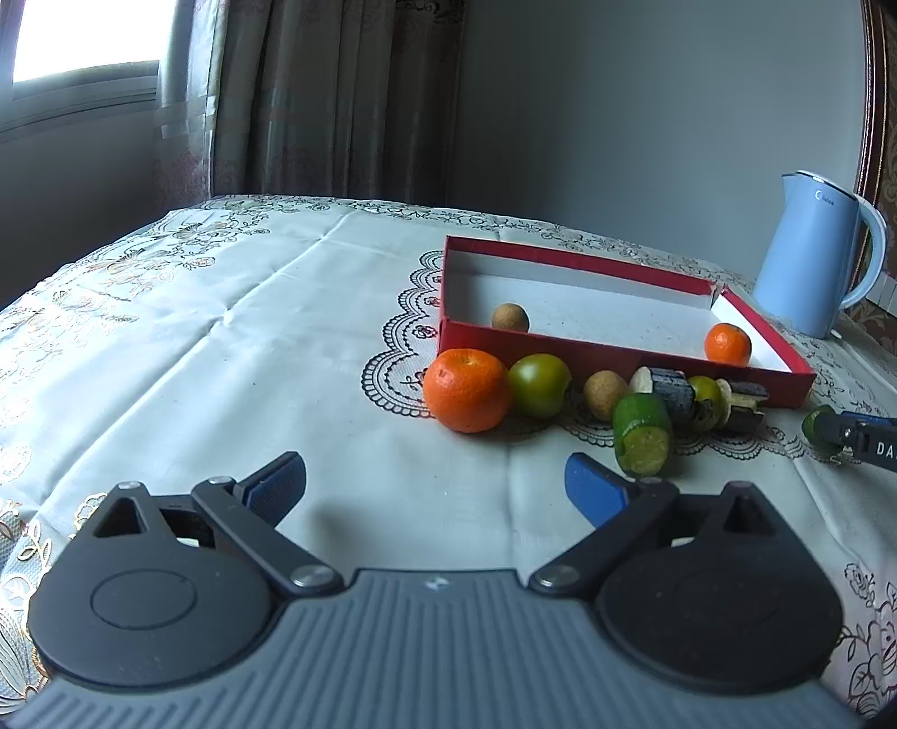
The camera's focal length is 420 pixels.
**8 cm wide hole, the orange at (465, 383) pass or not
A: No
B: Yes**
B

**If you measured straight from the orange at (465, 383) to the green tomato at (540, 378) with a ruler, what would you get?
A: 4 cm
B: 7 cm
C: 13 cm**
A

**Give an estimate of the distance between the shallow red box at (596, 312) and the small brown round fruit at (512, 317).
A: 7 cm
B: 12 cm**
B

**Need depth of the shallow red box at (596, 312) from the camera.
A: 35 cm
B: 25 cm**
A

